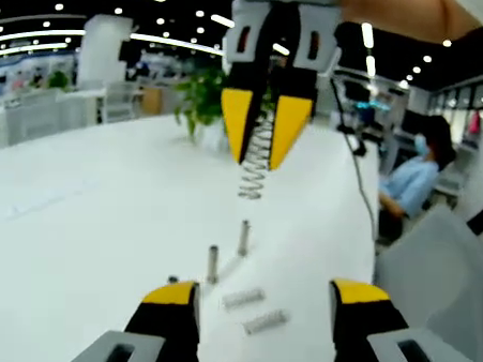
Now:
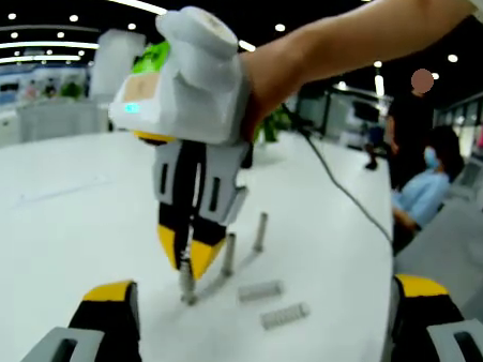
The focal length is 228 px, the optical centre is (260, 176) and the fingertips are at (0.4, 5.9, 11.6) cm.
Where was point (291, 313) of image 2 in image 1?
[272, 319]
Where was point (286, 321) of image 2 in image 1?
[267, 327]
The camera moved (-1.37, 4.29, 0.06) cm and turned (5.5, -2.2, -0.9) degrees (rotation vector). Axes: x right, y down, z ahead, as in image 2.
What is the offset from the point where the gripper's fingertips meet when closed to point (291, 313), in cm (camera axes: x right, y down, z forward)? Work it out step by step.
Match in image 1: (272, 319)
Lens distortion: too large to triangulate
Estimated depth ≈ 21.4 cm
Right of the camera ≈ 3.4 cm
Down from the camera ≈ 14.8 cm
From the fingertips = (right, down, depth) - fingertips = (3.4, 14.8, 21.4) - (0.4, 5.9, 11.6) = (3.0, 8.9, 9.8) cm
Is that point where the fingertips would close? no
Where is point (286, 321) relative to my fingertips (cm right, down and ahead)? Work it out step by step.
Match in image 1: (267, 327)
Lens distortion: too large to triangulate
Estimated depth ≈ 20.1 cm
Right of the camera ≈ 2.6 cm
Down from the camera ≈ 15.0 cm
From the fingertips = (right, down, depth) - fingertips = (2.6, 15.0, 20.1) - (0.4, 5.9, 11.6) = (2.2, 9.1, 8.5) cm
Is that point where the fingertips would close? no
